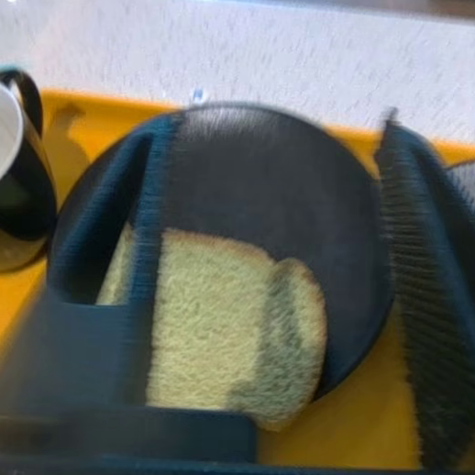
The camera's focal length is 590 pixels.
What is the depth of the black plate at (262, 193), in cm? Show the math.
Actual size ≈ 18.1 cm
Edge pixels: (187, 109), (381, 327)
Size in the image = √((381 - 187)² + (327 - 109)²) = 292 px
Depth = focal length × actual size / size in the image = 590 × 18.1 / 292 = 36.6 cm
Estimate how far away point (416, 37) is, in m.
0.435
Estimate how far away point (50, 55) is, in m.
0.462
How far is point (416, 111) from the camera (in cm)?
39.9
